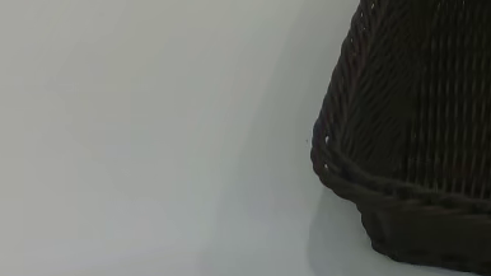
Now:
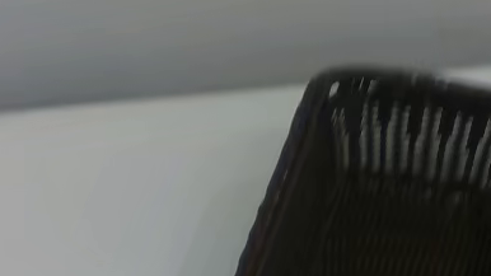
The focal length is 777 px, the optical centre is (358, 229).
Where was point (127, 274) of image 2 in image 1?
[225, 72]
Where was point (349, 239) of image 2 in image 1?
[456, 37]
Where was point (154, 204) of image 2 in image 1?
[249, 0]
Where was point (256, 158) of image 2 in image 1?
out of view
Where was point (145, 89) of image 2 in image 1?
out of view
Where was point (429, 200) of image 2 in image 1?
out of view
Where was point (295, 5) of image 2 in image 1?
out of view
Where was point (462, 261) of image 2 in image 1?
out of view
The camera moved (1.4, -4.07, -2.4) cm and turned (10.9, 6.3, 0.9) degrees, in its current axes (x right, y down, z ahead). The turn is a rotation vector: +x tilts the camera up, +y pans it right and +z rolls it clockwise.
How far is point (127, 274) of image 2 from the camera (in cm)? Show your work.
Match in image 1: (225, 72)
Lens distortion: small
With the camera's turn undone = (225, 72) rotated by (-10.9, -6.3, -0.9) degrees = (137, 223)
Parallax in y = 223 − 274 = -51 px
Pixels from centre = 223 − 229 = -6 px
Depth = (focal length × move down − pixels from centre × move ahead) ÷ parallax = (777 × (-4.07) − (-6) × (-2.4)) ÷ (-51) = (-3162.39 − 14.4) ÷ (-51) = -3176.79 ÷ (-51) = 62.3 cm
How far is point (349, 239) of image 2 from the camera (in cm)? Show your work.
Match in image 1: (456, 37)
Lens distortion: small
With the camera's turn undone = (456, 37) rotated by (-10.9, -6.3, -0.9) degrees = (367, 189)
Parallax in y = 189 − 239 = -50 px
Pixels from centre = 189 − 229 = -40 px
Depth = (focal length × move down − pixels from centre × move ahead) ÷ parallax = (777 × (-4.07) − (-40) × (-2.4)) ÷ (-50) = (-3162.39 − 96) ÷ (-50) = -3258.39 ÷ (-50) = 65.2 cm
